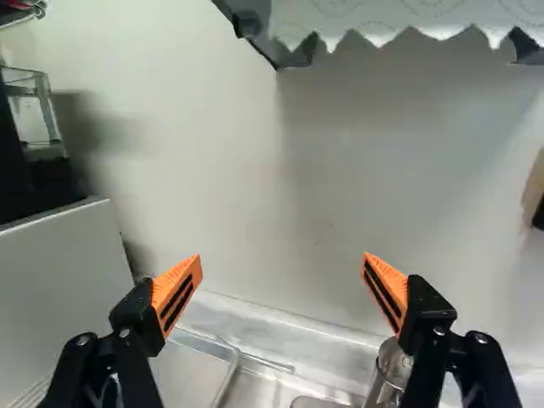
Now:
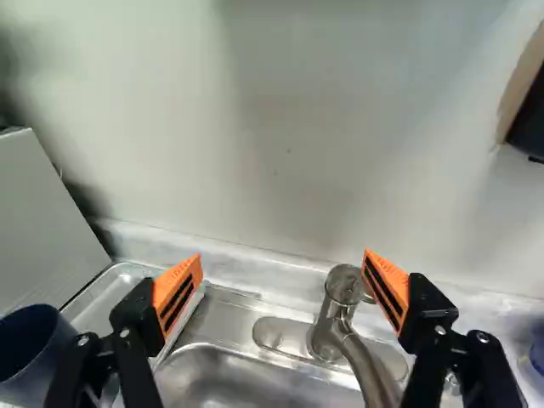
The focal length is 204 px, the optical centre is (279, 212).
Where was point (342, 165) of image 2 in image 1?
[383, 240]
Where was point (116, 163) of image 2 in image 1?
[170, 227]
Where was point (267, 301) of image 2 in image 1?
[302, 376]
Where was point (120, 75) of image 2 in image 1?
[194, 161]
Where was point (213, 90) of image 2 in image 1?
[271, 176]
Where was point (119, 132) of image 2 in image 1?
[181, 202]
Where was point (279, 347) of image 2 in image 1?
out of view
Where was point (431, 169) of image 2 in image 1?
[467, 248]
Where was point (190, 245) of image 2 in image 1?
[222, 306]
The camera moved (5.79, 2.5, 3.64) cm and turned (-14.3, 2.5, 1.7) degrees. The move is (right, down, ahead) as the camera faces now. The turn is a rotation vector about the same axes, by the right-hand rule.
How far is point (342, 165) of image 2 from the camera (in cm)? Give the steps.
Match in image 1: (383, 240)
Lens distortion: small
With the camera's turn undone = (383, 240) rotated by (14.3, -2.5, -1.7) degrees = (372, 186)
Shift in x = 372 - 342 = 30 px
Pixels from centre = 372 - 279 = 93 px
Depth = (focal length × move right - pixels from centre × move ahead) / shift = (204 × 5.79 - 93 × 3.64) / 30 = (1181.16 - 338.52) / 30 = 842.64 / 30 = 28.1 cm
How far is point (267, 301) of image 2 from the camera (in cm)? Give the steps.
Match in image 1: (302, 376)
Lens distortion: small
With the camera's turn undone = (302, 376) rotated by (14.3, -2.5, -1.7) degrees = (294, 304)
Shift in x = 294 - 267 = 27 px
Pixels from centre = 294 - 279 = 15 px
Depth = (focal length × move right - pixels from centre × move ahead) / shift = (204 × 5.79 - 15 × 3.64) / 27 = (1181.16 - 54.6) / 27 = 1126.56 / 27 = 41.7 cm
